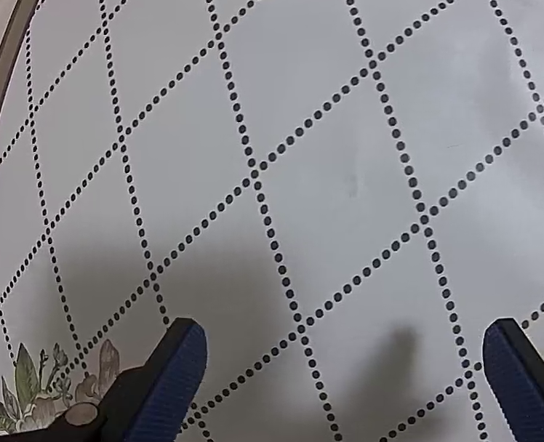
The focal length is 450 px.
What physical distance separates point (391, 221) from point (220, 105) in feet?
0.46

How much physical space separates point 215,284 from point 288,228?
6.4 cm

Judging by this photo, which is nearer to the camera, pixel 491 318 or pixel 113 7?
pixel 491 318

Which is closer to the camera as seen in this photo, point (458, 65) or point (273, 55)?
point (458, 65)

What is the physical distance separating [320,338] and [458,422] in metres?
0.11

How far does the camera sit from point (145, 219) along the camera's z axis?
1.040ft

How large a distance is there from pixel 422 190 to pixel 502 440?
0.596 ft

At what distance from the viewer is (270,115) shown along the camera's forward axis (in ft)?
0.95

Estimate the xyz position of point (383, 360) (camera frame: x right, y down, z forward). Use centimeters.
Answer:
(6.9, 9.1, 26.9)

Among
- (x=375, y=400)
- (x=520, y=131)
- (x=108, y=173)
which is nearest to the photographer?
(x=520, y=131)

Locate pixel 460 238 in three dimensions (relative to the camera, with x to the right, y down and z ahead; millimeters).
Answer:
(116, 12, 257)

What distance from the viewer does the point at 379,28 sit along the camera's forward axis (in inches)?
10.65

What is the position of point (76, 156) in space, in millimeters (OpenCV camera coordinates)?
(-162, -50, 338)

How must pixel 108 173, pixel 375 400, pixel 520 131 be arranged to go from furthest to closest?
1. pixel 108 173
2. pixel 375 400
3. pixel 520 131

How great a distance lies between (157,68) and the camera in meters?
0.32

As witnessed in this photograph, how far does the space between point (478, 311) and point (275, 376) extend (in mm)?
140

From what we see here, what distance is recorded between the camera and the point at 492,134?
0.25m

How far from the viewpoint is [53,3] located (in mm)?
356

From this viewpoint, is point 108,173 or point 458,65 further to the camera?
point 108,173

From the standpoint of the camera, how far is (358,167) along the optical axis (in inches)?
10.81

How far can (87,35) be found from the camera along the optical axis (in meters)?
0.34

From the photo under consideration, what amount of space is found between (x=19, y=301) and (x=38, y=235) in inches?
2.69

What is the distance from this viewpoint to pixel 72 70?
0.34 m
